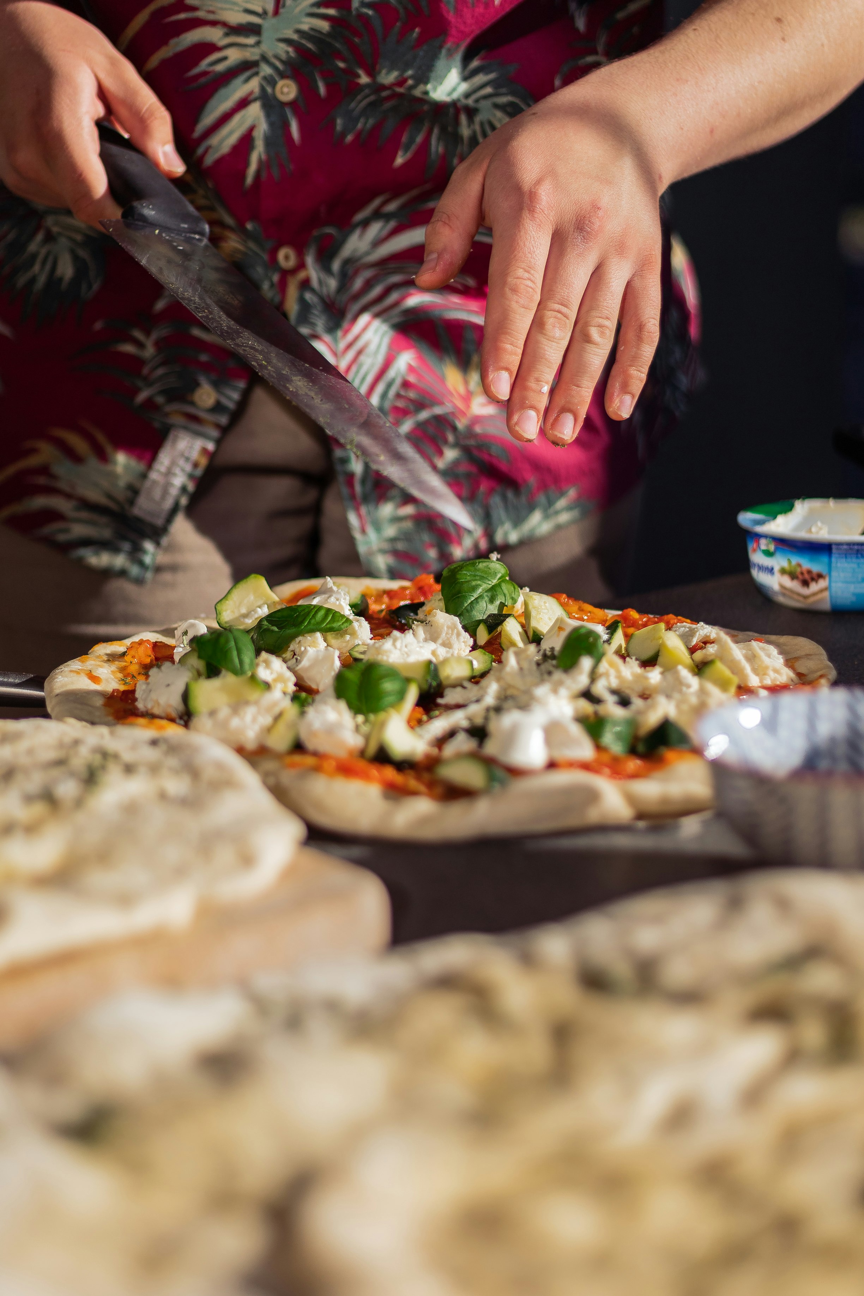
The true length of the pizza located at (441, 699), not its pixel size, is 13.4 inches.
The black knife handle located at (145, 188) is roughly 1.1 inches across.
